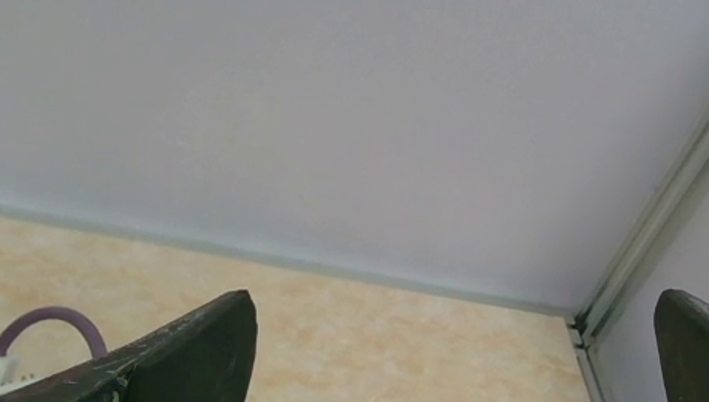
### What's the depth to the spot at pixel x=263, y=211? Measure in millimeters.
about 670 mm

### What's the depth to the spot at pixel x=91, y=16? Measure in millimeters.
about 563 mm

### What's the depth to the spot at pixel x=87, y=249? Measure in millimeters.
about 623 mm

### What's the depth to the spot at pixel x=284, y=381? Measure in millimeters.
about 560 mm

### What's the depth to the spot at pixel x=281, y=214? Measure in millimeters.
about 671 mm

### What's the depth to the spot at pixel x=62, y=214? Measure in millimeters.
about 656 mm

